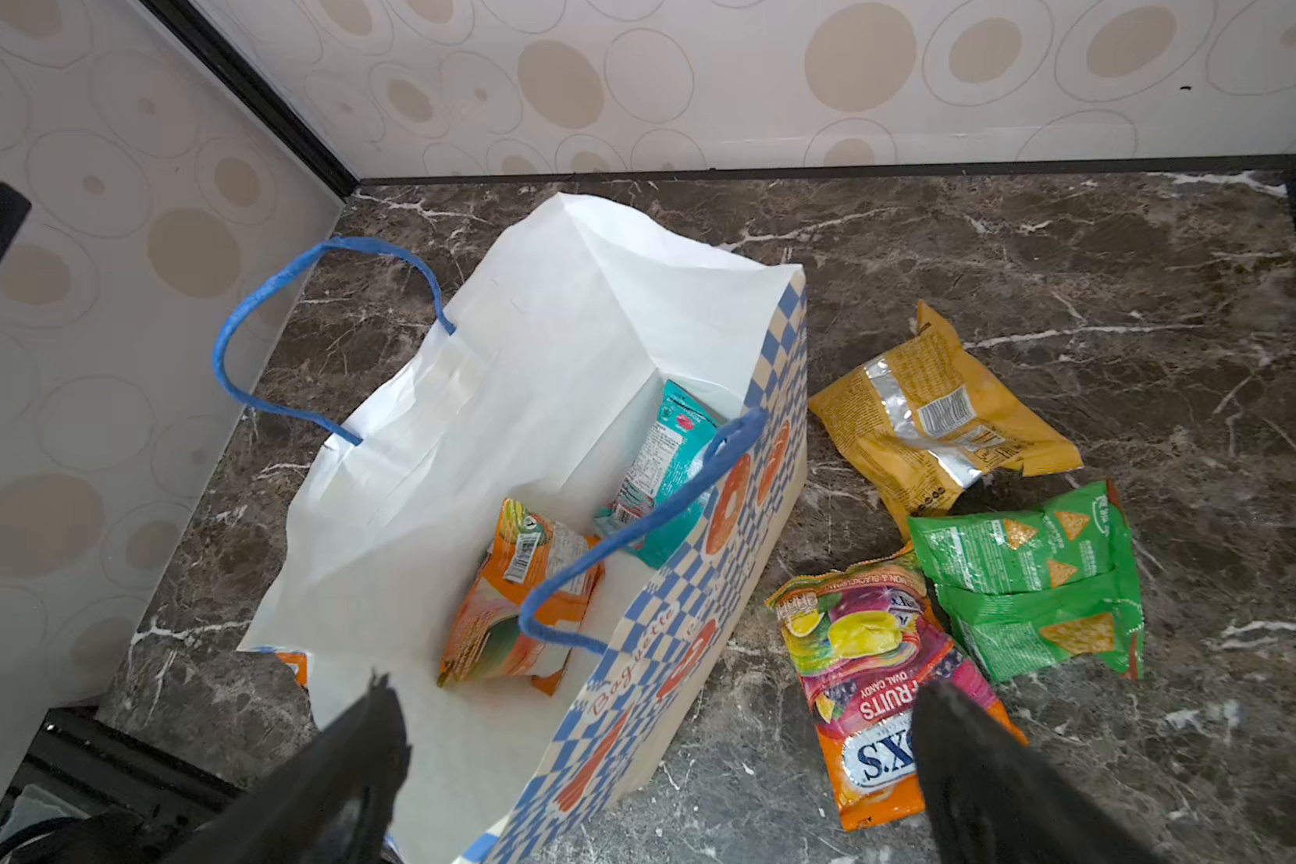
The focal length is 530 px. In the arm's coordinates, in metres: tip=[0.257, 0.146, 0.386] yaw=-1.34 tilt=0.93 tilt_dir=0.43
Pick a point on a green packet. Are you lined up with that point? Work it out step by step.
Green packet: at (987, 552)
Spot straight below the gripper: (778, 684)
Error right in the image ≈ 0.154 m
Error up in the image ≈ 0.077 m
Image right, in the arm's axes = (cos(yaw), sin(yaw)) = (cos(-1.34), sin(-1.34)) = (0.229, -0.973)
Image up, in the arm's axes = (-sin(yaw), cos(yaw)) = (0.973, 0.229)
Move = error right * image right + error up * image up = 0.154 * (0.229, -0.973) + 0.077 * (0.973, 0.229) = (0.110, -0.132) m
Target = tip + move = (0.257, 0.146) + (0.110, -0.132) = (0.367, 0.014) m
Distance to move = sqrt(0.110^2 + (-0.132)^2) = 0.172 m
Lined up (within 0.02 m)? 0.172 >= 0.02, so no
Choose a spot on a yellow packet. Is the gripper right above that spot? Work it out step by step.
Yellow packet: at (920, 416)
Spot straight below the gripper: (778, 684)
Error right in the image ≈ 0.132 m
Error up in the image ≈ 0.182 m
Image right, in the arm's axes = (cos(yaw), sin(yaw)) = (cos(-1.34), sin(-1.34)) = (0.229, -0.973)
Image up, in the arm's axes = (-sin(yaw), cos(yaw)) = (0.973, 0.229)
Move = error right * image right + error up * image up = 0.132 * (0.229, -0.973) + 0.182 * (0.973, 0.229) = (0.207, -0.087) m
Target = tip + move = (0.257, 0.146) + (0.207, -0.087) = (0.464, 0.059) m
Distance to move = sqrt(0.207^2 + (-0.087)^2) = 0.225 m
Lined up (within 0.02 m)? 0.225 >= 0.02, so no
